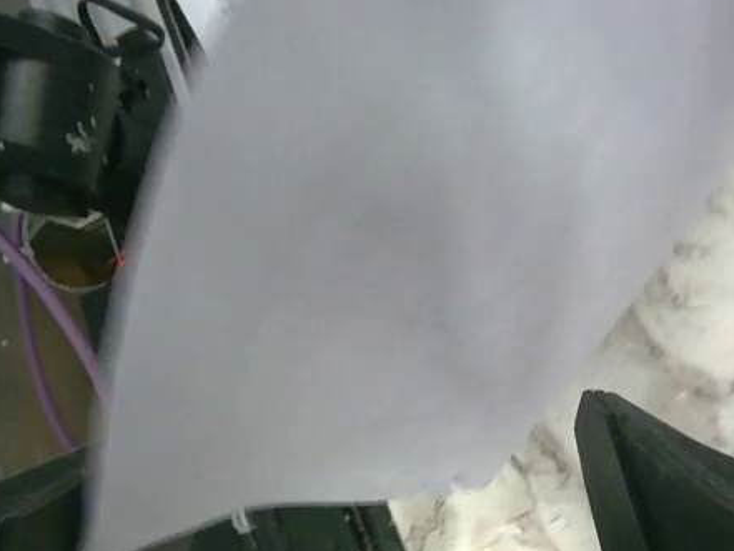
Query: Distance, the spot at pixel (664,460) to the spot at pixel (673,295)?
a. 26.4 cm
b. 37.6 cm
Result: a.
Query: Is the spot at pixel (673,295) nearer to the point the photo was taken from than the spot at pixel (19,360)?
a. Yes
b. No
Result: a.
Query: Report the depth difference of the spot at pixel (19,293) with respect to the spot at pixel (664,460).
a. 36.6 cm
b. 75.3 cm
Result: a.
